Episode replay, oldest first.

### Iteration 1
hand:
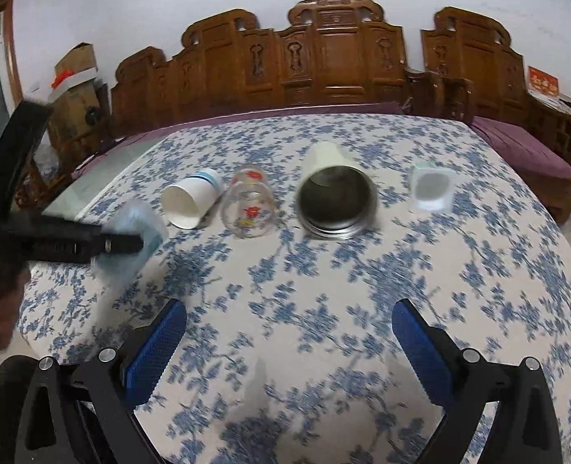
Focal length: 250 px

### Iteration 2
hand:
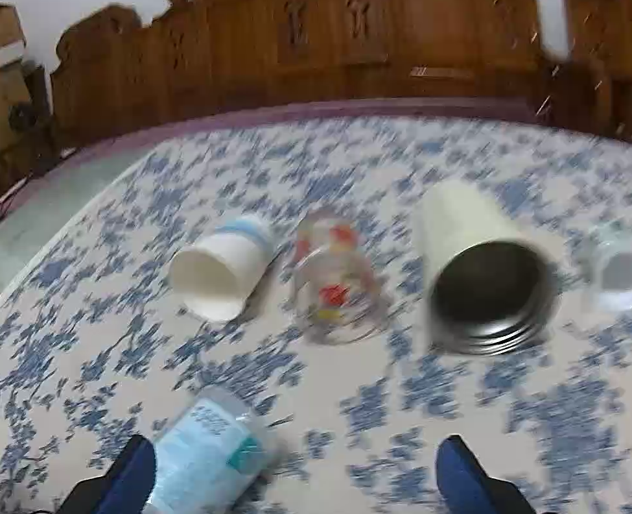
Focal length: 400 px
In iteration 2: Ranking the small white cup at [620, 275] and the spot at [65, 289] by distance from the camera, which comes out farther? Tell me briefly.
Looks like the spot at [65, 289].
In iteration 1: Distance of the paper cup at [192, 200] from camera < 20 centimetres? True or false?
False
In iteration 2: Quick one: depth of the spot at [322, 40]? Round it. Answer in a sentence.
Its depth is about 125 centimetres.
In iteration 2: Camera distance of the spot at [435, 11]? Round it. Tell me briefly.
Close to 110 centimetres.
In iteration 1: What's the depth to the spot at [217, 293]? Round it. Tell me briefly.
Estimated at 25 centimetres.
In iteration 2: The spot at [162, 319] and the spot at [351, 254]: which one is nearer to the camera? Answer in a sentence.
That would be the spot at [351, 254].
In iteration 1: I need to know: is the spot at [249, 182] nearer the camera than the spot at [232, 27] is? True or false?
True
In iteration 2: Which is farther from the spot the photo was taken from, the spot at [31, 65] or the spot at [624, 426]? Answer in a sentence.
I'd go with the spot at [31, 65].
